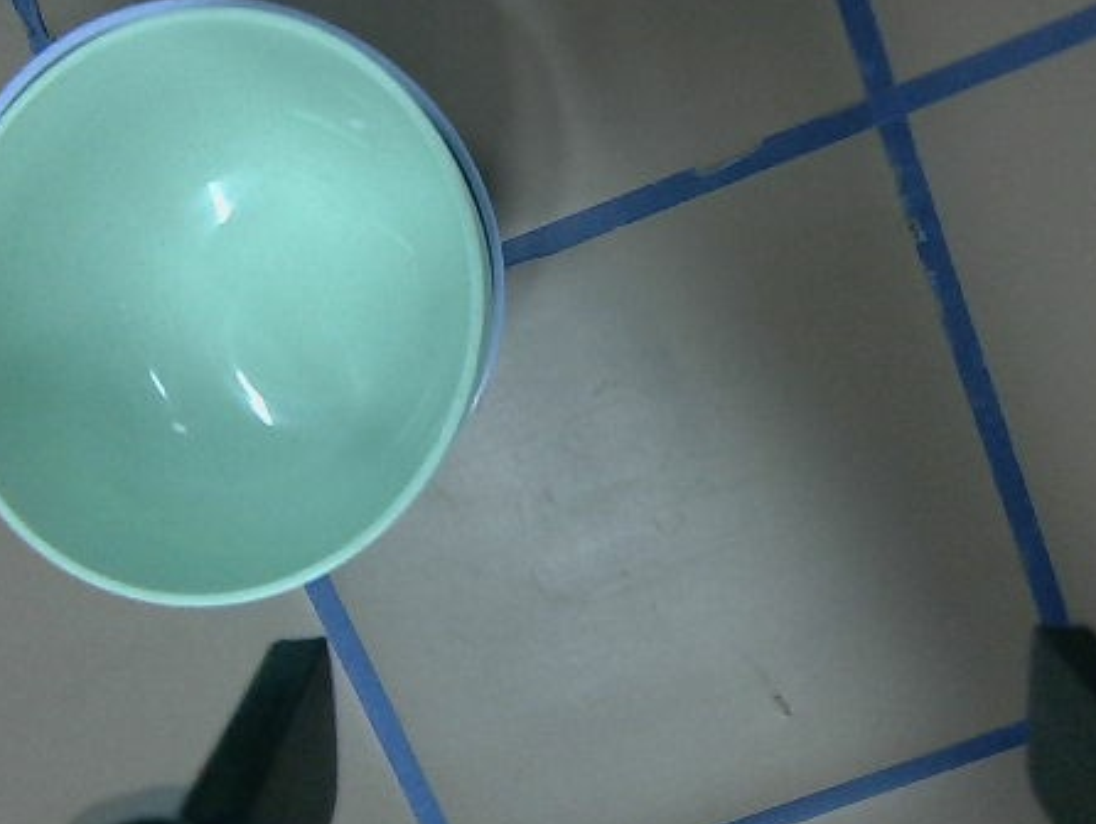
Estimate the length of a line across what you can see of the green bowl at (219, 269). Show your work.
Physical size ≈ 15.9 cm
Edges: (51, 557), (359, 43)
Size in pixels = √((359 - 51)² + (557 - 43)²) = 599 px
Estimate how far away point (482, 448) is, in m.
0.394
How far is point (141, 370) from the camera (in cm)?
35.7
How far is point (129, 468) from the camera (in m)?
0.333
